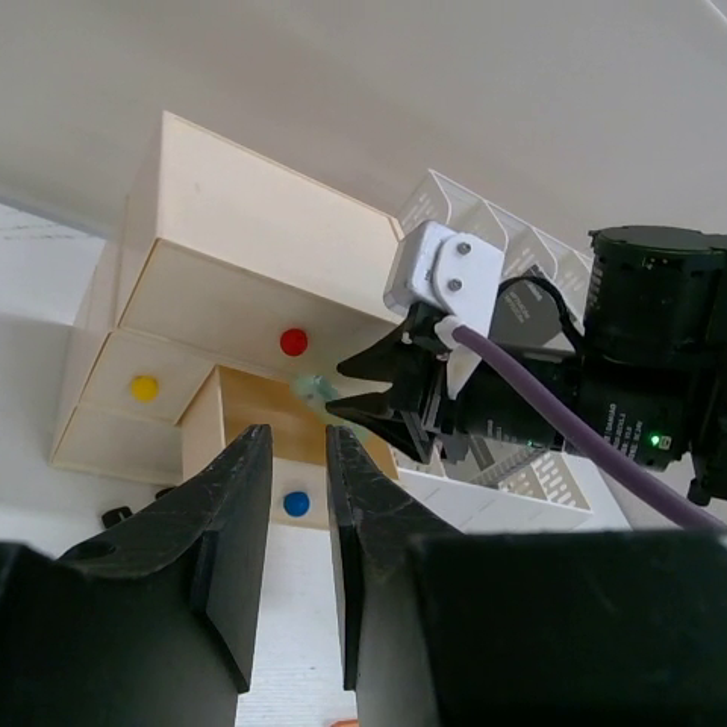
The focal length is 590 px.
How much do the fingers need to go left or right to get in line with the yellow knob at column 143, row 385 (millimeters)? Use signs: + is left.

116

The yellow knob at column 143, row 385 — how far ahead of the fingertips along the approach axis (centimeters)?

17.3

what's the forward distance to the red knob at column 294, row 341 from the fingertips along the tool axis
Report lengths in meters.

0.190

